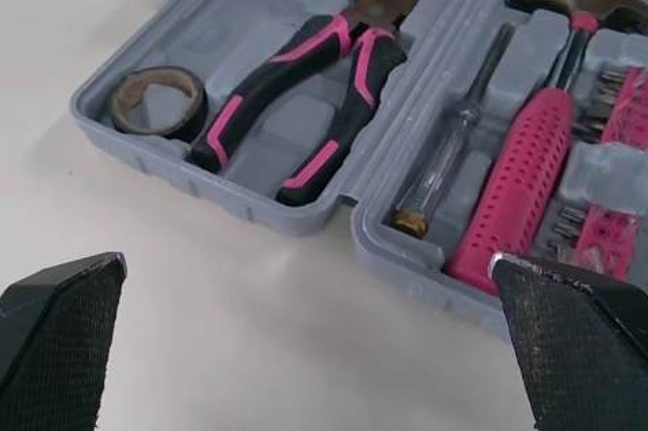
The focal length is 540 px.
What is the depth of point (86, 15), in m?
0.287
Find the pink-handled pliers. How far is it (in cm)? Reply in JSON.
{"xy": [363, 28], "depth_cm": 25.2}
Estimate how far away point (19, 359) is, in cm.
6.3
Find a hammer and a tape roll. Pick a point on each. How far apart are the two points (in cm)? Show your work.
Hammer: pixel (519, 189), depth ≈ 19.7 cm
Tape roll: pixel (129, 92), depth ≈ 24.0 cm
Gap in the image plane ≈ 16.1 cm
Depth gap = 24.0 − 19.7 = 4.3 cm
Straight-line distance = √(gap in the image plane² + depth gap²) = √(16.1² + 4.3²) = 16.7 cm
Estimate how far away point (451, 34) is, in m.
0.240
